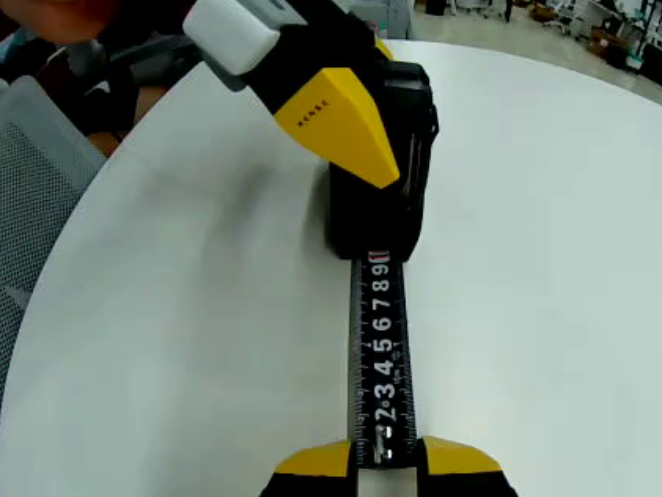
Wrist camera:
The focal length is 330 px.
| the spot at pixel (255, 315) or the spot at pixel (334, 106) in front | spot at pixel (334, 106) |
| measured depth of the spot at pixel (316, 112) (millimetres) | 109 |
| more remote of the spot at pixel (147, 318) and the spot at pixel (191, 80) | spot at pixel (191, 80) |
| depth of the spot at pixel (200, 283) (millimetres) | 176 |
| estimated depth of the spot at pixel (626, 238) (millimetres) | 164 |
| point-to-point distance the spot at pixel (255, 315)–the spot at pixel (147, 318) (millimetres) | 69 |
